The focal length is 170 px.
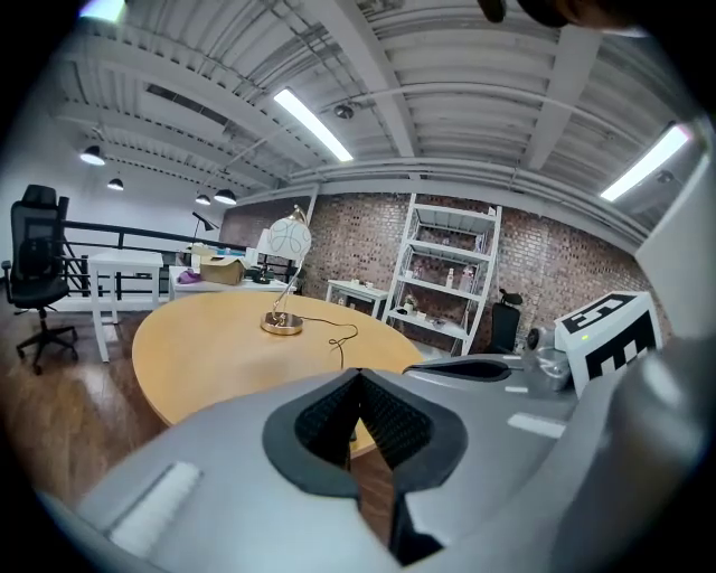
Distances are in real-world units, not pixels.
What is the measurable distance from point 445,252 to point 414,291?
82.0cm

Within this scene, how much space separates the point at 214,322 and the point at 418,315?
1.80 m

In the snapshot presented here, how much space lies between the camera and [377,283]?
2.68 m

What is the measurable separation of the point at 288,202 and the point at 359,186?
2016mm

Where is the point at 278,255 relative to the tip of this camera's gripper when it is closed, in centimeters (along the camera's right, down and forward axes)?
(-23.9, -14.0, 34.4)

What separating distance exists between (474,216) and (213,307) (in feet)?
7.15

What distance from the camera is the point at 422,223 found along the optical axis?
226.3 cm

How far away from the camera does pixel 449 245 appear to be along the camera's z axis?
7.132 feet

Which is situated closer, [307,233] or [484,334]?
[307,233]

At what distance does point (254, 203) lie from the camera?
14.752ft

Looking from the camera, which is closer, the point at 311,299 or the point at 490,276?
the point at 311,299

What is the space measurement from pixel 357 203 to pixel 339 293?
5.509 ft

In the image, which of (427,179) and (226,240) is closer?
(427,179)

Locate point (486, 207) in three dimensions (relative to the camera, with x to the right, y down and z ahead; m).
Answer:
(1.801, -1.103, 1.920)

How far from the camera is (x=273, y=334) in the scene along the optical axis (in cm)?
49.9

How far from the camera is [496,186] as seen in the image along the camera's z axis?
1.82 meters

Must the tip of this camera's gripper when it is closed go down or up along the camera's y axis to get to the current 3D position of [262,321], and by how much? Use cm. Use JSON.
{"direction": "down", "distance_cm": 6.6}

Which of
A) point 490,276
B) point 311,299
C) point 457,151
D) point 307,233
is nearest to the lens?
point 307,233

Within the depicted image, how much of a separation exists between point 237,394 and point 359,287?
213.3cm

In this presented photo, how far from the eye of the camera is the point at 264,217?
4176mm

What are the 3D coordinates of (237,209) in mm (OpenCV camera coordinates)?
(-4320, -2723, 4996)

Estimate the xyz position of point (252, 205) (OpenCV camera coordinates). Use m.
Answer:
(-3.357, -2.548, 4.537)

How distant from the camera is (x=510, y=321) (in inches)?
57.67

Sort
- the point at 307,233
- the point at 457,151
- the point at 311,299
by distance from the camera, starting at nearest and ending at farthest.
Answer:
1. the point at 307,233
2. the point at 311,299
3. the point at 457,151

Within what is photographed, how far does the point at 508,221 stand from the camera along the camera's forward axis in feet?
5.82

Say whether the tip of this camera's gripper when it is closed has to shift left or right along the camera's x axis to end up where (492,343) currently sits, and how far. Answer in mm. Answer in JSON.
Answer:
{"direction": "right", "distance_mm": 1392}

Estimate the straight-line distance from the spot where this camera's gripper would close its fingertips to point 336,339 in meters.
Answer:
0.50
